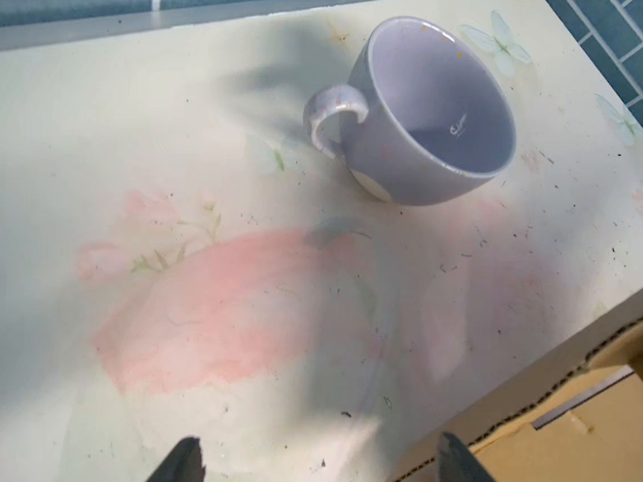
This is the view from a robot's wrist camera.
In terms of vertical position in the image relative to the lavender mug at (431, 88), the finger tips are further down.
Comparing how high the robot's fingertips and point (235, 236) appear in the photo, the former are lower.
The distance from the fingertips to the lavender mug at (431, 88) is 27.1 centimeters.
